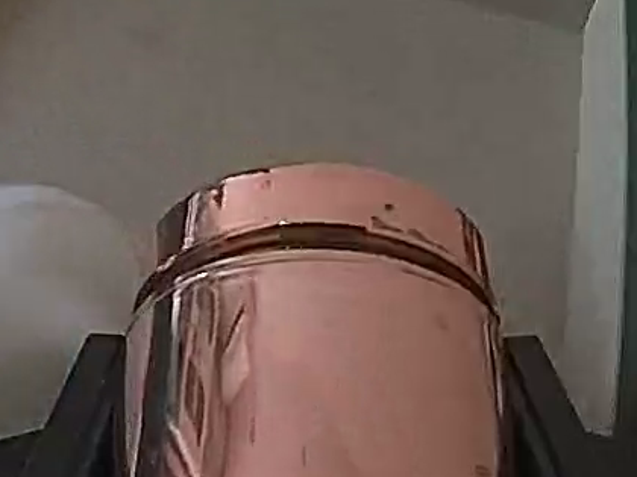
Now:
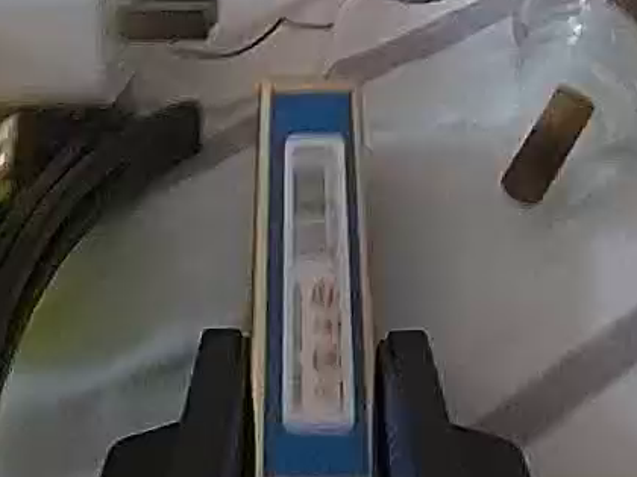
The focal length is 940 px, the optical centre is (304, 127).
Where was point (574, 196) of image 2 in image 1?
out of view
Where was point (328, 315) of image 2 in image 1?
out of view
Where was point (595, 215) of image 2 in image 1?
out of view
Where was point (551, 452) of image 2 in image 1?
out of view
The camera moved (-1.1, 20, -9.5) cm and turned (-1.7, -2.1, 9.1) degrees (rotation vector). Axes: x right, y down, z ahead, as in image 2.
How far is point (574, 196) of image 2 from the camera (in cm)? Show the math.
In image 1: out of view, so can't triangulate
Depth by eye ≈ 14.1 cm
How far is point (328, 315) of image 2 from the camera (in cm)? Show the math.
In image 1: out of view, so can't triangulate
Depth by eye ≈ 10.7 cm
